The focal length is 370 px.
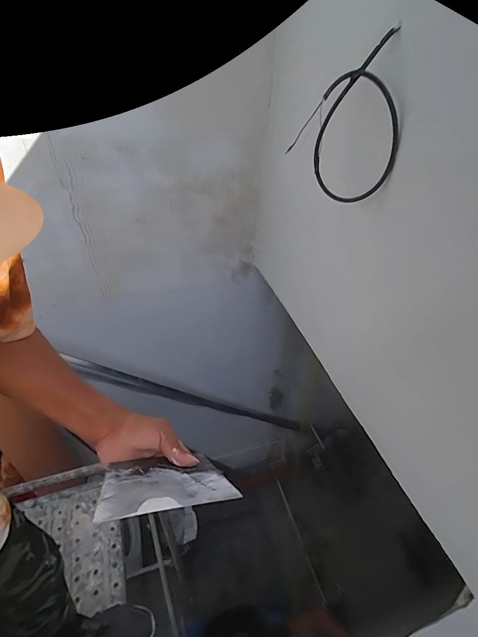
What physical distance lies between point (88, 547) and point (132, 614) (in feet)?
0.91

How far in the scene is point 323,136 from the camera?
2.623 feet

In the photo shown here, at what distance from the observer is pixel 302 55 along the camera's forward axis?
0.88 meters

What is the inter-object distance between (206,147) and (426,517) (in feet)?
4.24

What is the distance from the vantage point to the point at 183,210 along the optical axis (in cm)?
145.8

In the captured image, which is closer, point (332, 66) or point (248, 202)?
point (332, 66)

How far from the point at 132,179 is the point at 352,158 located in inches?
36.09

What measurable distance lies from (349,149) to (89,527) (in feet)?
4.38

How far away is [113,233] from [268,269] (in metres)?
0.66

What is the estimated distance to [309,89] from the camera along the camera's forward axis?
839 mm

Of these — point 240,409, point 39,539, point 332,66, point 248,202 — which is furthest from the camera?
point 240,409

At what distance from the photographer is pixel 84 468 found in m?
1.34

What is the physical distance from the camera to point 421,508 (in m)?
0.89

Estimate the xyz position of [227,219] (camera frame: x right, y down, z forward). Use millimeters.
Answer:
(-47, -417, 1548)

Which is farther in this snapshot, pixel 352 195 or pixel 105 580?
pixel 105 580

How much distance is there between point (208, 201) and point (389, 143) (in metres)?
0.87

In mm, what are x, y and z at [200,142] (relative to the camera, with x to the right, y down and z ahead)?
(-135, -622, 1297)

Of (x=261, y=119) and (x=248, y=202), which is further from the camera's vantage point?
(x=248, y=202)

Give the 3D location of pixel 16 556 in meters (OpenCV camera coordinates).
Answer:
(-0.350, 0.375, 0.577)

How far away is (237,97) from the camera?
47.10 inches

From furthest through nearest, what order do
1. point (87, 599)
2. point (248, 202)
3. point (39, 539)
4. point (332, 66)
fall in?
point (248, 202) > point (87, 599) > point (332, 66) > point (39, 539)

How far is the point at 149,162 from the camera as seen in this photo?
1.36 metres

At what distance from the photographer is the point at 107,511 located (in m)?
0.36
